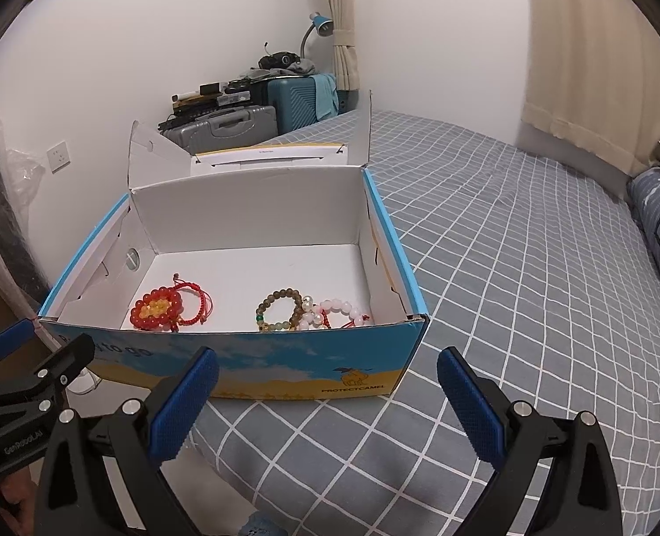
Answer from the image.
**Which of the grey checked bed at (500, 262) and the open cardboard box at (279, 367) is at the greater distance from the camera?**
grey checked bed

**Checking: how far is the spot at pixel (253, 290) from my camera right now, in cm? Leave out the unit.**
32.5

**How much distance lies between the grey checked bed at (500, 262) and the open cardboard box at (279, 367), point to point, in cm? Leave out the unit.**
38.1

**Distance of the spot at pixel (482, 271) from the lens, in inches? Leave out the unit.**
14.1

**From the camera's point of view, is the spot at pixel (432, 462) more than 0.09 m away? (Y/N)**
Y

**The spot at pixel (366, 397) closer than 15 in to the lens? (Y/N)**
Y

